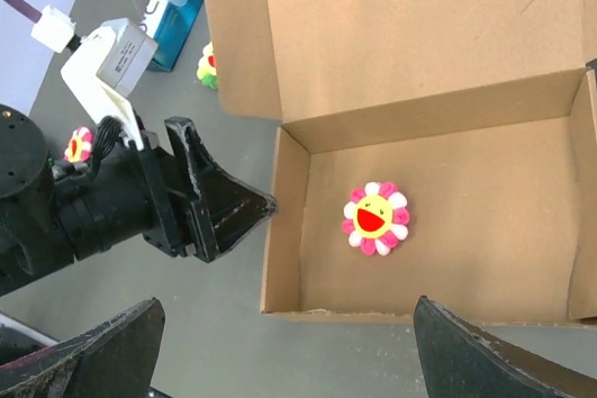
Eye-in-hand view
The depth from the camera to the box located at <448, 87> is 14 in.
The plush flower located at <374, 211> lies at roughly 16 in from the camera.
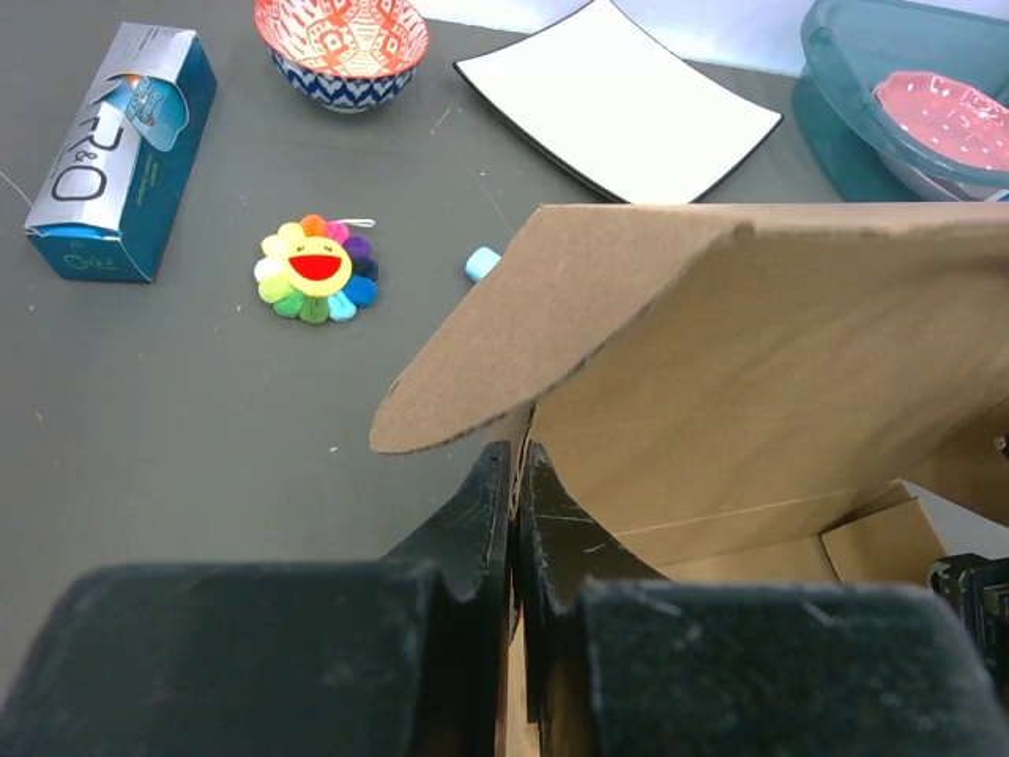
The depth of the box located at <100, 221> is 12 in.
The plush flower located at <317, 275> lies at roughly 14 in from the camera.
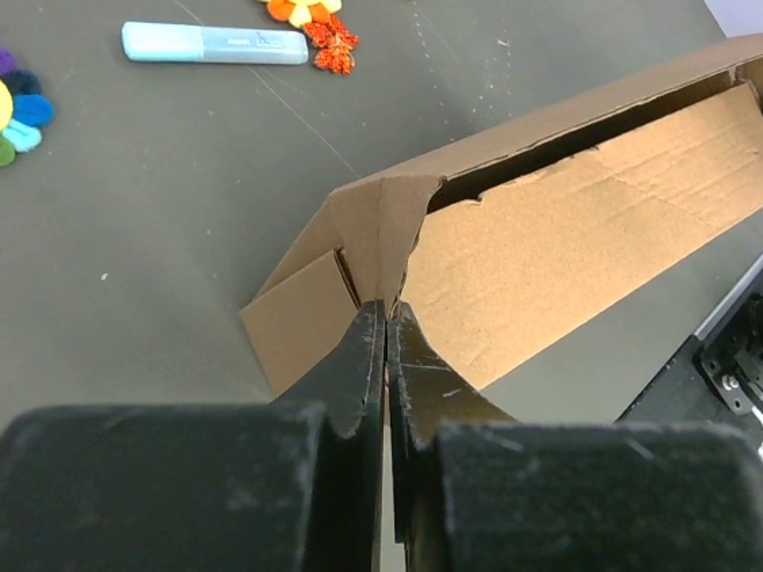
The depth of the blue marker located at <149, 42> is 13 in.
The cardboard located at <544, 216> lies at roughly 8 in from the camera.
